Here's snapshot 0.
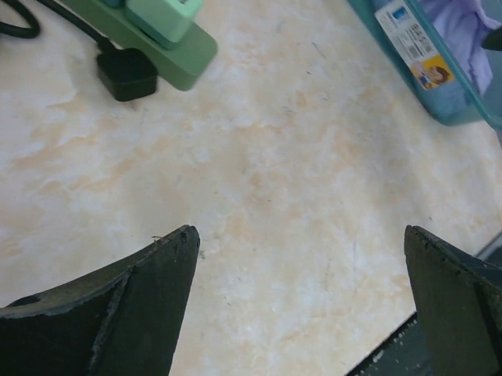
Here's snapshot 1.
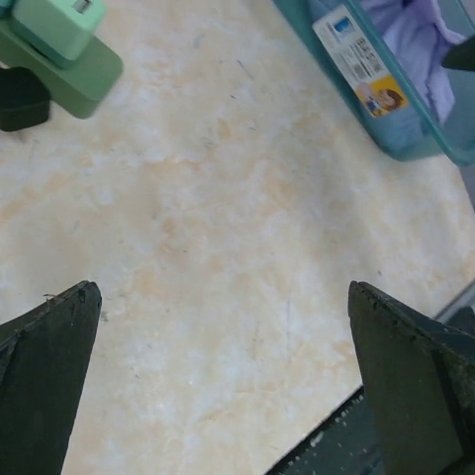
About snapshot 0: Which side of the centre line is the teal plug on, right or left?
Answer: Left
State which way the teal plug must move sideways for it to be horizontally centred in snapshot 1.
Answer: Right
